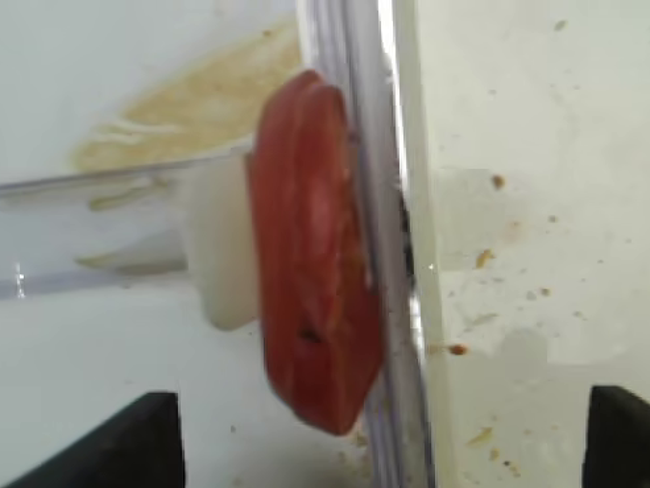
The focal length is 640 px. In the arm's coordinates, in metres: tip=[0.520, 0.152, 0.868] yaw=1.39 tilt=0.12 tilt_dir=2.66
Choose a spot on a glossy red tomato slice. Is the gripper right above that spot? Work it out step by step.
Glossy red tomato slice: pixel (313, 310)
Where the gripper would land: (374, 340)
Error right in the picture ~ -0.015 m
Error up in the picture ~ 0.016 m
Picture right, in the arm's axes = (cos(yaw), sin(yaw)) = (cos(1.39), sin(1.39)) = (0.180, 0.984)
Picture up, in the arm's axes = (-sin(yaw), cos(yaw)) = (-0.984, 0.180)
Move = error right * picture right + error up * picture up = -0.015 * (0.180, 0.984) + 0.016 * (-0.984, 0.180) = (-0.018, -0.012) m
New position = tip + move = (0.520, 0.152) + (-0.018, -0.012) = (0.502, 0.140) m
Distance to move = sqrt((-0.018)**2 + (-0.012)**2) = 0.022 m
Lined up (within 0.02 m)? 0.022 >= 0.02, so no
